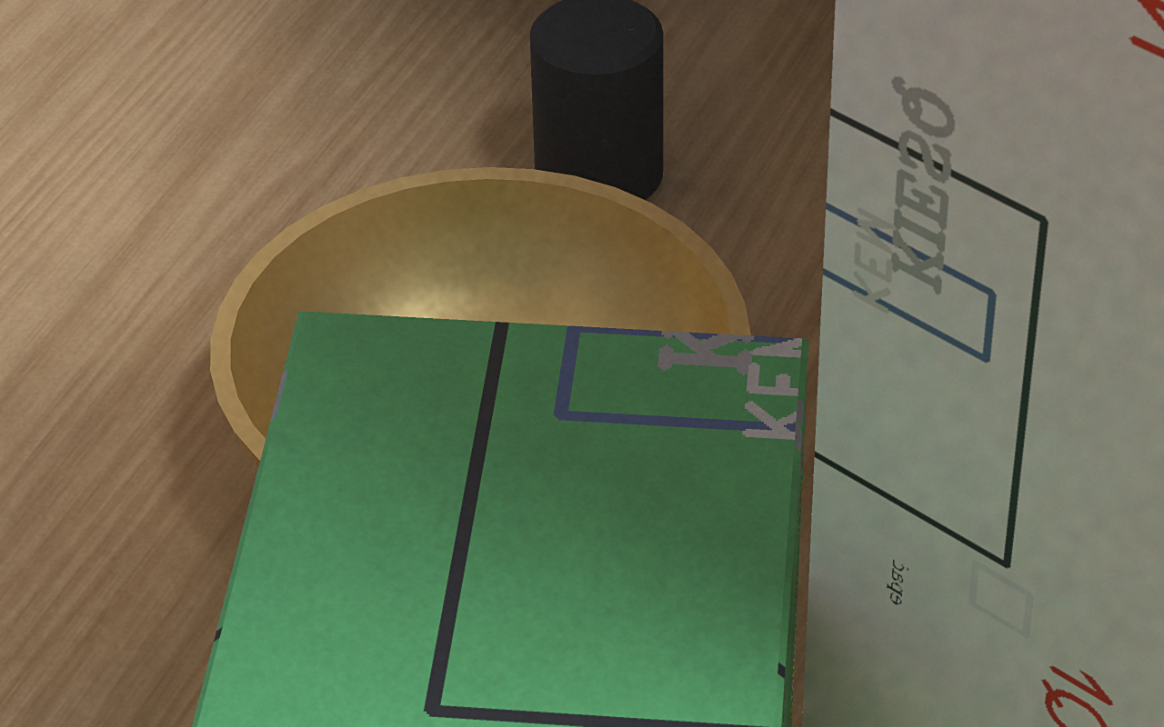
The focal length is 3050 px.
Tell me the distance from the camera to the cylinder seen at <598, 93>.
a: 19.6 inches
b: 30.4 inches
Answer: a: 19.6 inches
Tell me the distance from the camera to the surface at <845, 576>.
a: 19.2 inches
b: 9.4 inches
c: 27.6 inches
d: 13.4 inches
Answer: d: 13.4 inches
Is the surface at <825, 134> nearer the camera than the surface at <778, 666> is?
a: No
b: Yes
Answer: a: No
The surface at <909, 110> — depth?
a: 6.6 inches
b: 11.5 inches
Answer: b: 11.5 inches
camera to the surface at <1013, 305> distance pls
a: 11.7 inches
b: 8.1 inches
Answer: a: 11.7 inches
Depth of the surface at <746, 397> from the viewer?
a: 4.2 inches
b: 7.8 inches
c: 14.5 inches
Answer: c: 14.5 inches
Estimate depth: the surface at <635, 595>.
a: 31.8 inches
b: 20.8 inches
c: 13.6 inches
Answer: c: 13.6 inches
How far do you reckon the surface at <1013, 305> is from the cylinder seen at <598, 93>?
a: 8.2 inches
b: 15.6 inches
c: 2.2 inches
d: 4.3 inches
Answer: a: 8.2 inches
